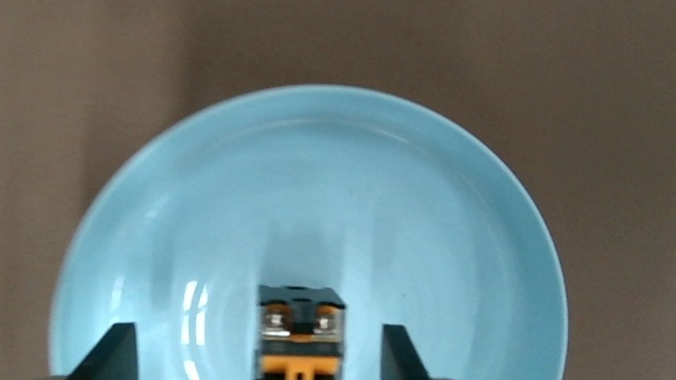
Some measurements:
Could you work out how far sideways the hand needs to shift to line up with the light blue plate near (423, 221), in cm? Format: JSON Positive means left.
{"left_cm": -6.1}
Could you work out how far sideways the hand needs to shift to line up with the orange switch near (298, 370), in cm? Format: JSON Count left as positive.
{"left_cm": -1.3}
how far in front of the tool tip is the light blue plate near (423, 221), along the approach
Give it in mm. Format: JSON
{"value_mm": 23}
